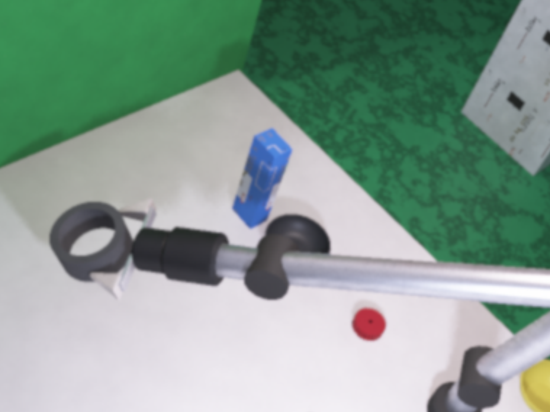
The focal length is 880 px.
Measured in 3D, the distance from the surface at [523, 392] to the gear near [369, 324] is 0.25 meters.
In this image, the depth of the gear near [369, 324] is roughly 1.33 meters.
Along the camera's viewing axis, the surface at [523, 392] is 1.29 meters out.
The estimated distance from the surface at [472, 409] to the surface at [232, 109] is 0.68 meters.
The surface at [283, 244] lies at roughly 1.15 meters from the camera.
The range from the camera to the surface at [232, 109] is 1.58 meters.
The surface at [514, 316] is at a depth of 2.25 meters.
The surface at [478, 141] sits 2.66 meters from the camera.
